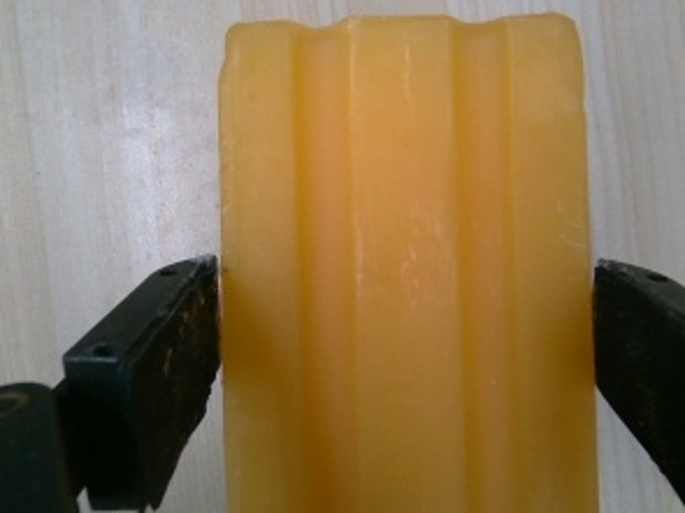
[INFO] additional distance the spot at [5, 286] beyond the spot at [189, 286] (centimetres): 10.1
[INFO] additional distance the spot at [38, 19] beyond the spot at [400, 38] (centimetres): 8.2
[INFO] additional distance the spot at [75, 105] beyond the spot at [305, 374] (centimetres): 9.9
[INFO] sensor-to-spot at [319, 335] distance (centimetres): 8.4
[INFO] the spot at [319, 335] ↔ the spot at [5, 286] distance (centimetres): 15.5
